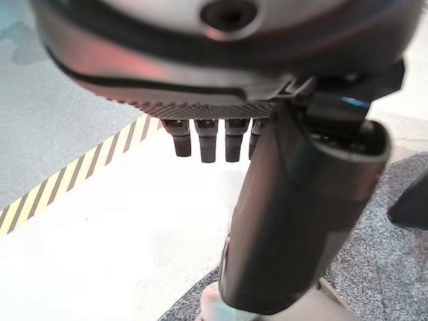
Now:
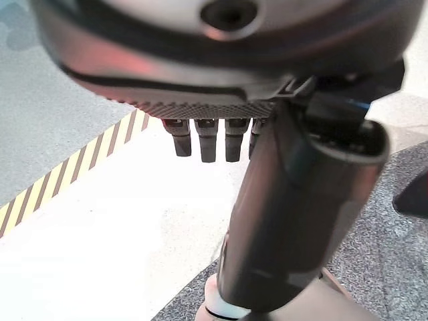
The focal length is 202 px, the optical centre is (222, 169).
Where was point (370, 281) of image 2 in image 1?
[368, 294]
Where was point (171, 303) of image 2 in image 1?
[164, 317]
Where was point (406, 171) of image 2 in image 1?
[398, 183]
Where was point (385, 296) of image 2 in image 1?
[384, 309]
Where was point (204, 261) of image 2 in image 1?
[200, 272]
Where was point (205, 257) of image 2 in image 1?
[201, 268]
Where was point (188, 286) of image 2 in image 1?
[182, 298]
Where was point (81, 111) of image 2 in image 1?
[82, 121]
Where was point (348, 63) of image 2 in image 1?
on the gripper
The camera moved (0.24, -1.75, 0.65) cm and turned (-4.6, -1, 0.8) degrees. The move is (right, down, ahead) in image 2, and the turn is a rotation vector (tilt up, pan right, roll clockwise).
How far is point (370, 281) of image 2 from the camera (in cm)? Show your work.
In image 1: (368, 294)
Lens distortion: small
Without the rotation = (368, 294) rotated by (4.6, 1, -0.8) degrees = (368, 272)
Disparity in y = 272 − 281 = -9 px, too small to triangulate
Estimated depth ≈ 42.6 cm
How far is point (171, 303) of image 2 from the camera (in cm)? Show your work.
In image 1: (164, 317)
Lens distortion: small
Without the rotation = (164, 317) rotated by (4.6, 1, -0.8) degrees = (173, 294)
Disparity in y = 294 − 303 = -9 px, too small to triangulate
Estimated depth ≈ 45.7 cm
